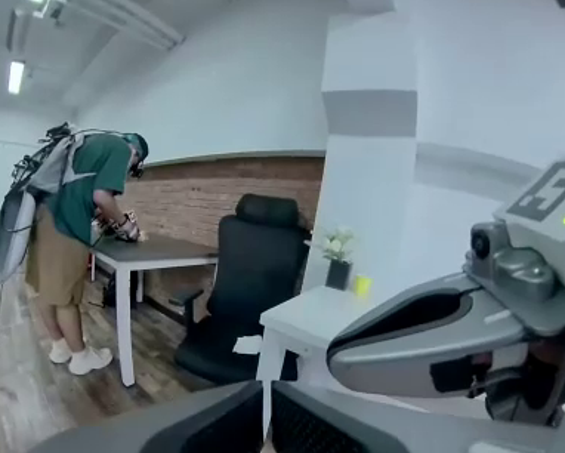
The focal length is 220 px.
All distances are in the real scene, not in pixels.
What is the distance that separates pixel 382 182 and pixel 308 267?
52.0 cm

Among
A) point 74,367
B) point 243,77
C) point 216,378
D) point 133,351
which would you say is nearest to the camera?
point 216,378

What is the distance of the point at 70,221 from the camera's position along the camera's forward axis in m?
0.805

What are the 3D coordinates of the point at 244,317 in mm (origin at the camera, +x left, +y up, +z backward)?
(198, -476, -1096)

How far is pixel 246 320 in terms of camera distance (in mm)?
1095

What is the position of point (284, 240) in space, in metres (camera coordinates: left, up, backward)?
(-0.012, -0.074, -1.208)

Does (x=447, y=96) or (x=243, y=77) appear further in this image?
(x=243, y=77)

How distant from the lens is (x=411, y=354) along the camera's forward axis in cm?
8.5

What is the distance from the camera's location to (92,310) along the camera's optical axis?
155.4 centimetres

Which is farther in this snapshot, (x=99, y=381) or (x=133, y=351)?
(x=133, y=351)

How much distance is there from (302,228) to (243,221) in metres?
0.335

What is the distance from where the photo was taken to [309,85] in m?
1.267

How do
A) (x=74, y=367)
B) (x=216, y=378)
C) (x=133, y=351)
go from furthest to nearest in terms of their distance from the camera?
(x=133, y=351), (x=74, y=367), (x=216, y=378)

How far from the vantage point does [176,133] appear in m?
1.764

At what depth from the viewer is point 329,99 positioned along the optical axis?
99.7cm

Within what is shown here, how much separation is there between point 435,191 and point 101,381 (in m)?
2.054

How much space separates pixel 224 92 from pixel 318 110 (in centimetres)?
78.5

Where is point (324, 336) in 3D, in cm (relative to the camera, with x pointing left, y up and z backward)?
(-9.2, -22.9, -42.9)

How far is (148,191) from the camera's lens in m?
2.112

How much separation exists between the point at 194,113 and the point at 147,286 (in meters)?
1.698

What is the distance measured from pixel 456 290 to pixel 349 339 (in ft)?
0.248

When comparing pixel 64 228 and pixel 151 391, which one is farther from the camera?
pixel 151 391

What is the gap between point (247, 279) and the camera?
114.3cm
